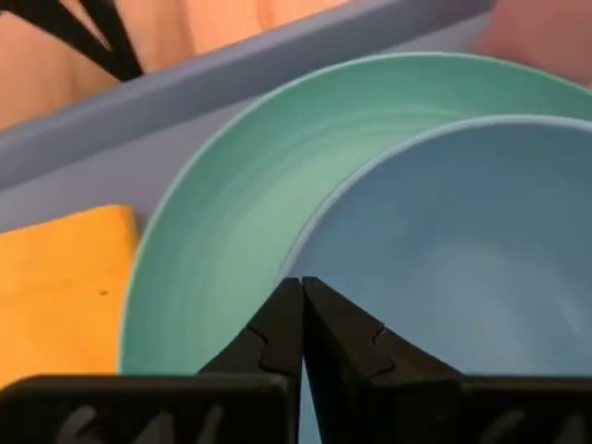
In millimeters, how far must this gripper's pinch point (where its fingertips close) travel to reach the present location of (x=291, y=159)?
105

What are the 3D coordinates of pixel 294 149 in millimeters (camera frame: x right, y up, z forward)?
(-1, 36, 201)

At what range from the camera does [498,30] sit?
0.196 m

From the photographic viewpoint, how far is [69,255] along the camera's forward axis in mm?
183

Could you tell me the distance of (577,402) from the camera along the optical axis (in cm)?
3.7

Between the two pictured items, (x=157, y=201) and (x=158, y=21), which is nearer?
(x=157, y=201)

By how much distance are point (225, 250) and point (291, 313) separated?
0.383 ft

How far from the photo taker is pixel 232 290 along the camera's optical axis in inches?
7.46

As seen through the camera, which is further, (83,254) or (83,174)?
(83,174)

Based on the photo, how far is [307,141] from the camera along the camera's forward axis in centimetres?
20.3

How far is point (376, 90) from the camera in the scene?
201 millimetres

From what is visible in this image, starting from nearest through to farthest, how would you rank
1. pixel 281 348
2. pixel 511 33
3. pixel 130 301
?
1. pixel 281 348
2. pixel 130 301
3. pixel 511 33

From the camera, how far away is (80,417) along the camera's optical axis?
0.034 metres

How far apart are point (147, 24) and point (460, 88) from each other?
0.177 metres

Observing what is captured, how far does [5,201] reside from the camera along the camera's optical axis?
7.95 inches

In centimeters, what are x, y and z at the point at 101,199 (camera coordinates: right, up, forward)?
(-10.3, 1.2, 20.3)

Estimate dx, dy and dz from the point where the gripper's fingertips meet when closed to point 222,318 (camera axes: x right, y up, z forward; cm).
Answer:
(-3.5, -2.7, 7.6)

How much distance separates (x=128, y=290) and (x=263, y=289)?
0.061m

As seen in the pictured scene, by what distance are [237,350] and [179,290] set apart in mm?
124

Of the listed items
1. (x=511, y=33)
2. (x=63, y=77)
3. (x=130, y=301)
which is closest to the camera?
(x=130, y=301)

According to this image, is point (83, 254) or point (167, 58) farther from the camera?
point (167, 58)

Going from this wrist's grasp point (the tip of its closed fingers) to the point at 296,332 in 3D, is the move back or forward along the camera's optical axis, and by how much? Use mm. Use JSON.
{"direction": "back", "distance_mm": 37}

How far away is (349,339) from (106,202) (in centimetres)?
17.4

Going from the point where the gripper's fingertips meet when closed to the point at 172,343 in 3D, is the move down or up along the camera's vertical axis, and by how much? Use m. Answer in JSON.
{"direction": "down", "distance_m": 0.035}

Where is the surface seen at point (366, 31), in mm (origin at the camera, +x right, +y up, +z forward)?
(36, 99, 212)

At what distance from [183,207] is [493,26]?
6.71 inches

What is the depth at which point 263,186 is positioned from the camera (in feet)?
0.652
